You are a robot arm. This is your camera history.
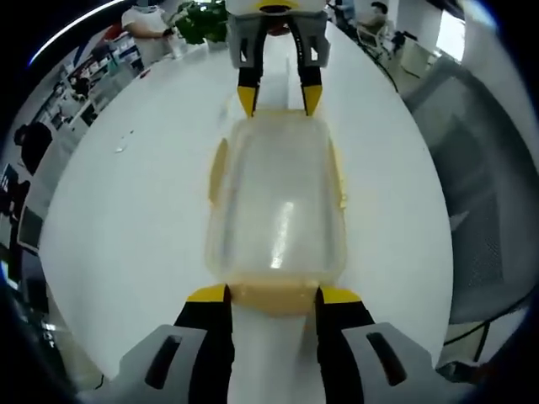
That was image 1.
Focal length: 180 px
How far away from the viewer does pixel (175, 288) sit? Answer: 150 millimeters
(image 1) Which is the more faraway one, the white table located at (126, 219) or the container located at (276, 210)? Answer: the white table
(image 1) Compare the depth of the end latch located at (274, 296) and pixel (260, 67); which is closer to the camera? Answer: the end latch located at (274, 296)
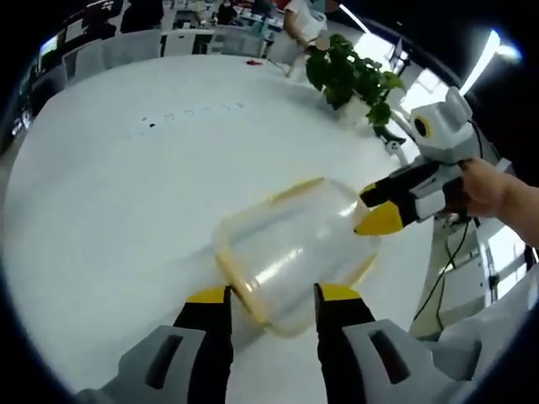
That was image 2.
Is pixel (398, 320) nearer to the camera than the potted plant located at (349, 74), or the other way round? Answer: pixel (398, 320)
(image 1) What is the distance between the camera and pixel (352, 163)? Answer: 199 millimeters
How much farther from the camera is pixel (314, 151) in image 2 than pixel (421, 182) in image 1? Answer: 184 millimeters
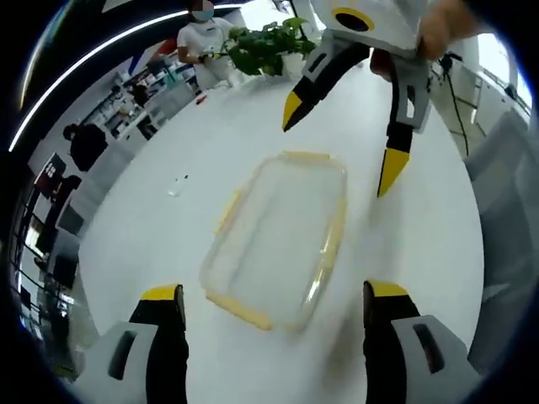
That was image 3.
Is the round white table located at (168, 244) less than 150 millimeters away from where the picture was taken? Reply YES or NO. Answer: NO
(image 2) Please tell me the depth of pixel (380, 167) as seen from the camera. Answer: 471 millimeters
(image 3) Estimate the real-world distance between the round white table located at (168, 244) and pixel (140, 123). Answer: 2807 millimeters
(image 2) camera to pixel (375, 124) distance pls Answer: 523 millimeters
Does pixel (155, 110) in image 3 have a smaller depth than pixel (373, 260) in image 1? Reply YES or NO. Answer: NO
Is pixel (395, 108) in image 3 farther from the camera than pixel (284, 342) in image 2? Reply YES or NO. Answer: NO
